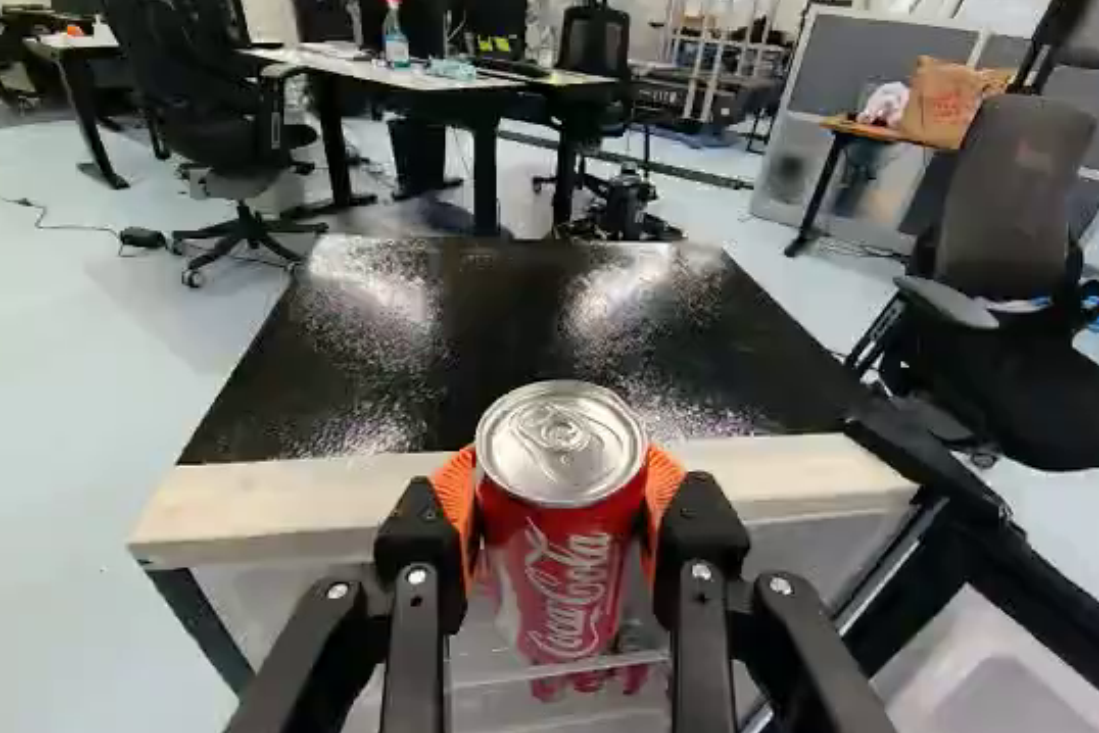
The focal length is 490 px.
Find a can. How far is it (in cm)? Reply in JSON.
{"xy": [562, 444], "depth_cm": 16.7}
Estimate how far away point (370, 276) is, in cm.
45.7
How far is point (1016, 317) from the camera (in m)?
1.279
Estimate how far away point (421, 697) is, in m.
0.097
